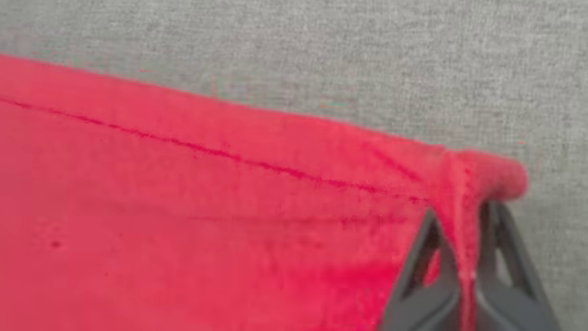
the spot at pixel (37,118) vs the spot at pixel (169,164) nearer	the spot at pixel (169,164)
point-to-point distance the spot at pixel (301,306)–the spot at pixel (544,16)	11.4 cm
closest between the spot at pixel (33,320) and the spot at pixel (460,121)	the spot at pixel (460,121)
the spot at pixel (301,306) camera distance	16.1 cm
